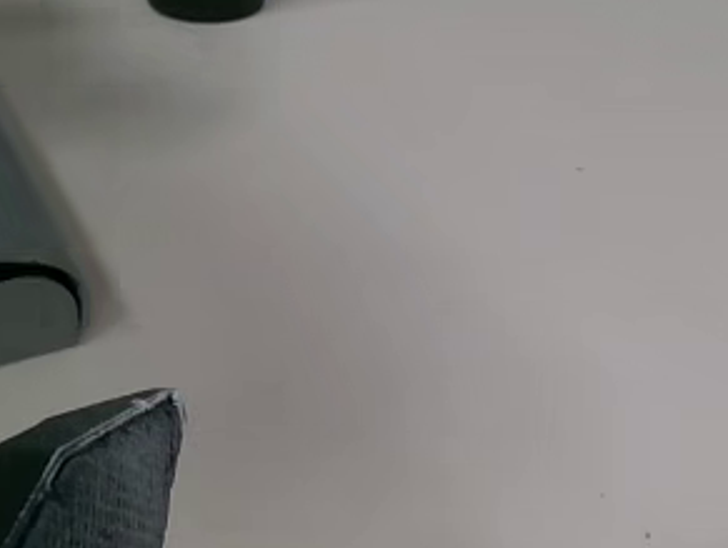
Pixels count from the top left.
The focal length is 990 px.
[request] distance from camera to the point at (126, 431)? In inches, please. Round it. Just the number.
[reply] 3
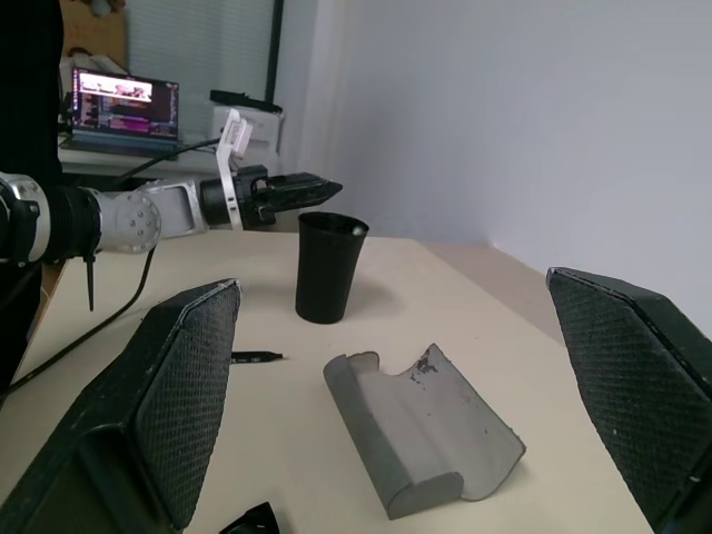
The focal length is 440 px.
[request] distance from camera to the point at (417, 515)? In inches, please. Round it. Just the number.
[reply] 11
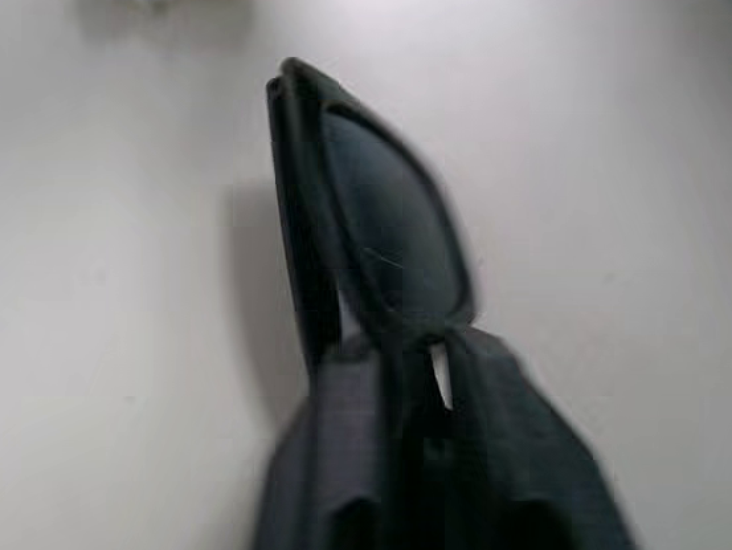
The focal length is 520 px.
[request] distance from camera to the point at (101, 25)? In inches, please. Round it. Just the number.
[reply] 6
